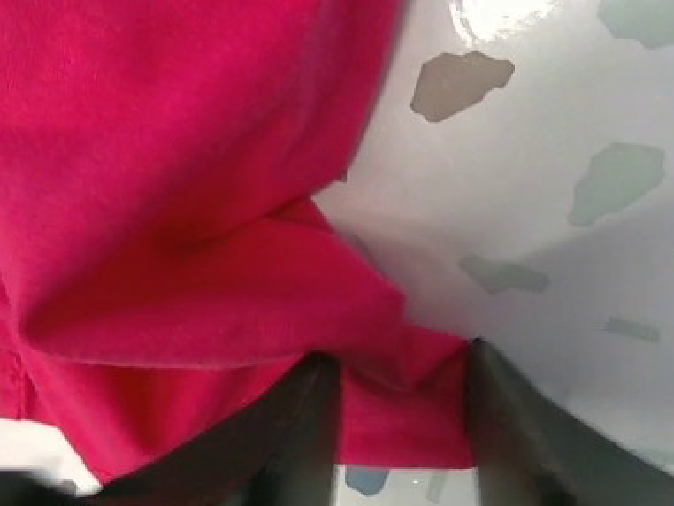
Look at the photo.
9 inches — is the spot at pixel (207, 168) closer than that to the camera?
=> yes
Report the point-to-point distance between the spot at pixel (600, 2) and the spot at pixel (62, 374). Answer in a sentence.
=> The distance of the spot at pixel (600, 2) from the spot at pixel (62, 374) is about 5.1 inches.
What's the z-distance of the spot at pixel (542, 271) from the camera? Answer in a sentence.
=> The z-distance from the camera to the spot at pixel (542, 271) is 5.4 inches.
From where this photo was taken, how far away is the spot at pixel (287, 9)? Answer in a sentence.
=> From the lens, the spot at pixel (287, 9) is about 4.5 inches away.
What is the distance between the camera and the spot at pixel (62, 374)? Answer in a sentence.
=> Looking through the camera, the spot at pixel (62, 374) is about 6.0 inches away.
